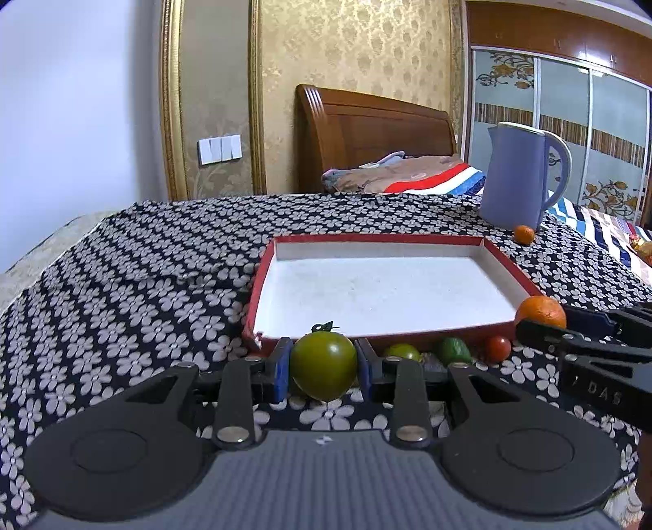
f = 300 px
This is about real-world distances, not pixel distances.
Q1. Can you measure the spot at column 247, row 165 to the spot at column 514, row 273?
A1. 103.3 centimetres

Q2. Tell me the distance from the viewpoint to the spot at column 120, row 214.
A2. 61.6 centimetres

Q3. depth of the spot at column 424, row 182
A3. 137.5 centimetres

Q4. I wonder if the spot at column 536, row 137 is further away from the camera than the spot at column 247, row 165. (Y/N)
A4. N

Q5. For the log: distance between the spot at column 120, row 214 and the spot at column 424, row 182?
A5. 127.5 centimetres

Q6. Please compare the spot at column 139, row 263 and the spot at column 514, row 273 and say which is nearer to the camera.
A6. the spot at column 514, row 273

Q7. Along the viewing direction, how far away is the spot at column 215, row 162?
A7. 100.5 centimetres

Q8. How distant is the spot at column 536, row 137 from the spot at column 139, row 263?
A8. 78.1 centimetres

